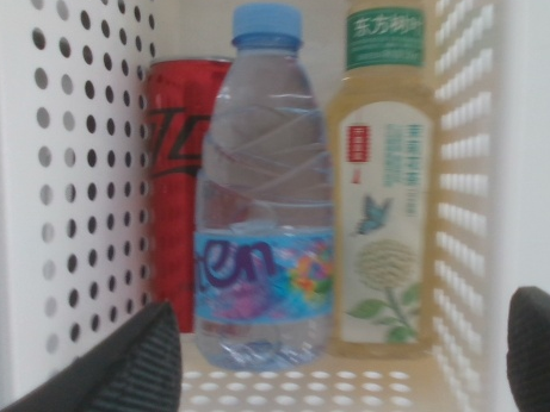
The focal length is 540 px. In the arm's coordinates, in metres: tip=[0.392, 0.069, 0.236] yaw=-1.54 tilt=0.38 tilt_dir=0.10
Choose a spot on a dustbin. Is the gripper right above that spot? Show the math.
Dustbin: at (22, 186)
Going straight down, the gripper lands at: (350, 267)
Gap right in the picture ≈ -0.121 m
Gap up in the picture ≈ 0.040 m
Picture right, in the arm's axes = (cos(yaw), sin(yaw)) = (cos(-1.54), sin(-1.54)) = (0.031, -1.000)
Picture up, in the arm's axes = (-sin(yaw), cos(yaw)) = (1.000, 0.031)
Move = gap right × picture right + gap up × picture up = -0.121 × (0.031, -1.000) + 0.040 × (1.000, 0.031) = (0.036, 0.122) m
Goal = tip + move = (0.392, 0.069) + (0.036, 0.122) = (0.428, 0.191) m
Distance to move = √(0.036² + 0.122²) = 0.127 m
Lined up (within 0.02 m)? 0.127 ≥ 0.02, so no
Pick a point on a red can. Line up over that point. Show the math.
Red can: at (174, 151)
Going straight down, the gripper lands at: (350, 267)
Gap right in the picture ≈ -0.087 m
Gap up in the picture ≈ 0.059 m
Picture right, in the arm's axes = (cos(yaw), sin(yaw)) = (cos(-1.54), sin(-1.54)) = (0.031, -1.000)
Picture up, in the arm's axes = (-sin(yaw), cos(yaw)) = (1.000, 0.031)
Move = gap right × picture right + gap up × picture up = -0.087 × (0.031, -1.000) + 0.059 × (1.000, 0.031) = (0.056, 0.089) m
Goal = tip + move = (0.392, 0.069) + (0.056, 0.089) = (0.448, 0.158) m
Distance to move = √(0.056² + 0.089²) = 0.105 m
Lined up already (within 0.02 m)? 0.105 ≥ 0.02, so no
